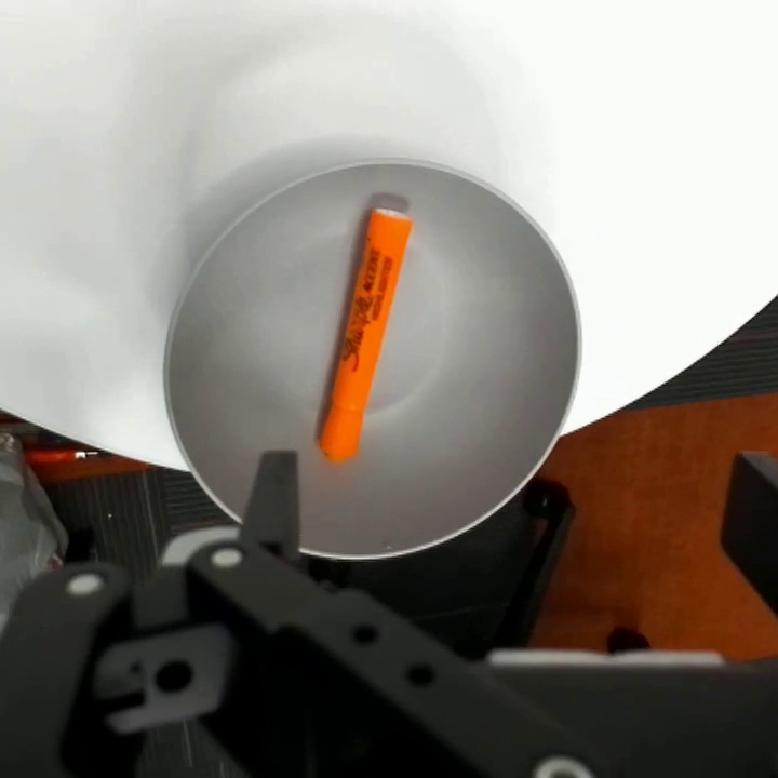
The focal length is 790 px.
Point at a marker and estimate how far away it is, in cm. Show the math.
Location: (363, 335)
Endpoints: (337, 462), (393, 211)
Size in the image = √((393 - 337)² + (462 - 211)²) = 257 px
Real size ≈ 12.0 cm
Depth = focal length × real size / size in the image = 790 × 12.0 / 257 = 36.9 cm
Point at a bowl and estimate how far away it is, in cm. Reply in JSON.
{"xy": [505, 356], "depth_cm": 37.4}
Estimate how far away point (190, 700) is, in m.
0.116
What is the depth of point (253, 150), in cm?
34.0
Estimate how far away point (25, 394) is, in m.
0.358
